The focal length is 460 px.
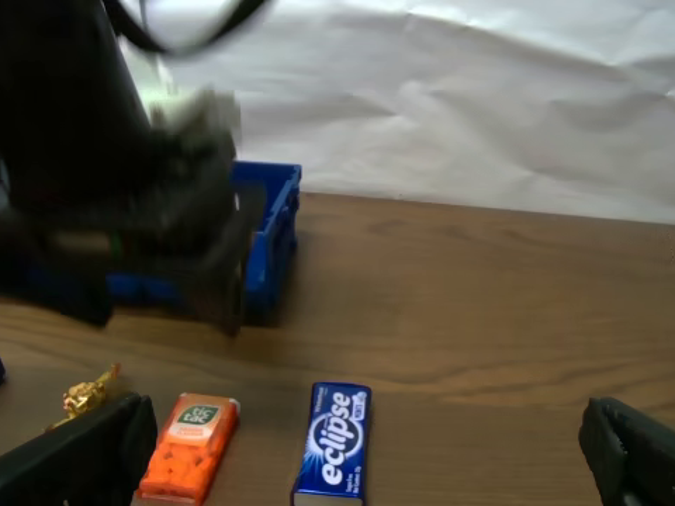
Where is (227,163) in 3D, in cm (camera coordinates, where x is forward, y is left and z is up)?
(20.0, 4.6, 3.8)

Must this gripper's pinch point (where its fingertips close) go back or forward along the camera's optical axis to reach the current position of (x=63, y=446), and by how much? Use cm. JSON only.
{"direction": "back", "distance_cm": 2.4}

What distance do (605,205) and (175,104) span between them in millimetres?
563

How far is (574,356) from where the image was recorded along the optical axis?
0.361 metres

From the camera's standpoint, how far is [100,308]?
254 mm

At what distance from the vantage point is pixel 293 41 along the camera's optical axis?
51.8 cm

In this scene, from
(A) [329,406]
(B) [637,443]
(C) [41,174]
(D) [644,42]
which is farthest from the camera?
(D) [644,42]

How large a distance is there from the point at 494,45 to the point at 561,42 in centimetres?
7.4

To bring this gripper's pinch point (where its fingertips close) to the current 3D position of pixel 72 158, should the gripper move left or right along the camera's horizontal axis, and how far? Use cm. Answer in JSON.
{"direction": "left", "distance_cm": 9.6}

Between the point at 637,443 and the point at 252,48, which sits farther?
the point at 252,48

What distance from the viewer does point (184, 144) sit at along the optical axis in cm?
18.9

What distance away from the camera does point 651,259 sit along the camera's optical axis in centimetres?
50.6

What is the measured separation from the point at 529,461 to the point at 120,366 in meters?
0.272

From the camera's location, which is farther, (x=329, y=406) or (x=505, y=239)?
(x=505, y=239)

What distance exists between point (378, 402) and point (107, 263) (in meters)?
0.207

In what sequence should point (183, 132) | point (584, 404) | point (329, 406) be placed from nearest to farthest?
point (183, 132)
point (329, 406)
point (584, 404)

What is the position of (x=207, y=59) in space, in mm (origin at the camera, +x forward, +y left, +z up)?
(540, 147, 221)

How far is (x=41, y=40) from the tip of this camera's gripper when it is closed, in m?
0.139

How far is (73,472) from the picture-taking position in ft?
0.240

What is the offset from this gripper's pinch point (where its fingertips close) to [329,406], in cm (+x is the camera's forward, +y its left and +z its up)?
(18.2, 1.2, -6.2)

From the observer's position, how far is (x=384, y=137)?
563mm

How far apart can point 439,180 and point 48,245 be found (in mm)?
487

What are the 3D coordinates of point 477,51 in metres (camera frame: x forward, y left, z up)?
(0.502, -0.156, 0.224)

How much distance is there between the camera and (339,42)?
1.682ft

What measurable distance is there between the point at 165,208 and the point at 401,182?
0.458 meters

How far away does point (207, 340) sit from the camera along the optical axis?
0.365 meters

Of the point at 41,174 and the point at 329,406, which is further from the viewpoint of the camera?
the point at 329,406
